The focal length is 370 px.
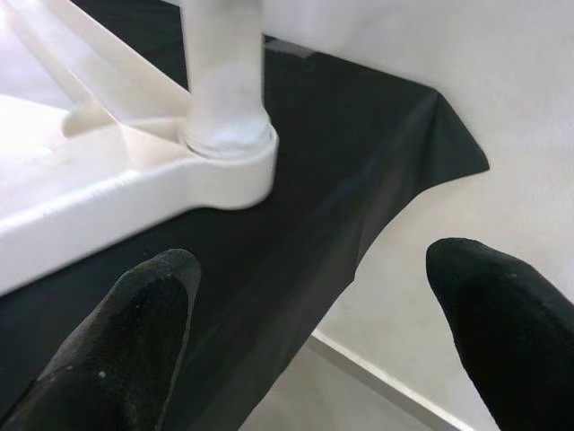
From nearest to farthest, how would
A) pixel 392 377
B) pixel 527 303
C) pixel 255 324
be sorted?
1. pixel 527 303
2. pixel 255 324
3. pixel 392 377

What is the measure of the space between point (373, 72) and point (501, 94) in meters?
0.145

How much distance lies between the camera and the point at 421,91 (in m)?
0.399

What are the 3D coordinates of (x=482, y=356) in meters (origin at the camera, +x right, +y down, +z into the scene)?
(0.040, 0.029, 0.074)

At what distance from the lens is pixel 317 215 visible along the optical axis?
0.859ft

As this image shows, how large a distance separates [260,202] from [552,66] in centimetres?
29.8

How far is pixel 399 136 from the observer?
0.350 metres

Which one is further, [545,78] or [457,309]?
[545,78]

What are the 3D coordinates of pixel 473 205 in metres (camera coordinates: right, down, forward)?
(0.224, -0.013, 0.440)

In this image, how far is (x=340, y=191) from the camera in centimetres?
28.2

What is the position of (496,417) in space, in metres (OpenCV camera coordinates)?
(0.041, 0.040, 0.072)

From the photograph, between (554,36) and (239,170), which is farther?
(554,36)

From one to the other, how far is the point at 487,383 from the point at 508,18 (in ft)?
1.220

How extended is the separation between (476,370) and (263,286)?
15.3 centimetres

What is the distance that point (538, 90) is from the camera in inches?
13.55

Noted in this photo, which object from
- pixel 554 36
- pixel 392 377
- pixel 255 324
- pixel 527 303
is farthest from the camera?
pixel 392 377

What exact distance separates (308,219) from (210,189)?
72 millimetres

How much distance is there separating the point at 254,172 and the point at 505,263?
0.575 ft

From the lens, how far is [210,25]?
19.5cm

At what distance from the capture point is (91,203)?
0.189 meters

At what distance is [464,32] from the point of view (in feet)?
1.170

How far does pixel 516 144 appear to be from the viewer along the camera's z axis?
378 mm

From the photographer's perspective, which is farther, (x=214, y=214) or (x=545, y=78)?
(x=545, y=78)
